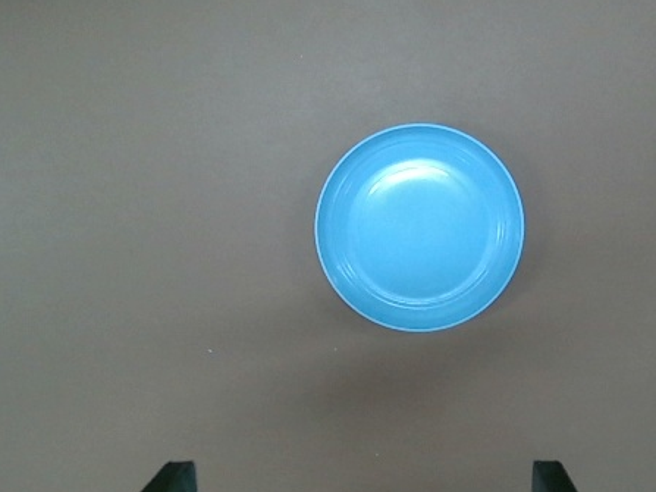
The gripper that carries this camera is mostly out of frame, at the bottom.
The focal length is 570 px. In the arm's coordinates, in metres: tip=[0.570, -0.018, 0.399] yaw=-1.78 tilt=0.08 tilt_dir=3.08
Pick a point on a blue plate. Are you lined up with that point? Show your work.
Blue plate: pixel (420, 228)
Where the gripper would land: (386, 253)
Offset right in the picture: about 0.034 m
Offset up in the picture: about 0.025 m
Picture right, in the arm's axes = (cos(yaw), sin(yaw)) = (cos(-1.78), sin(-1.78)) = (-0.208, -0.978)
Picture up, in the arm's axes = (-sin(yaw), cos(yaw)) = (0.978, -0.208)
Move = offset right * picture right + offset up * picture up = 0.034 * (-0.208, -0.978) + 0.025 * (0.978, -0.208) = (0.017, -0.038) m
New position = tip + move = (0.570, -0.018) + (0.017, -0.038) = (0.587, -0.056) m
Length of the move = sqrt(0.017^2 + (-0.038)^2) = 0.042 m
Lined up (within 0.02 m)? 0.042 >= 0.02, so no
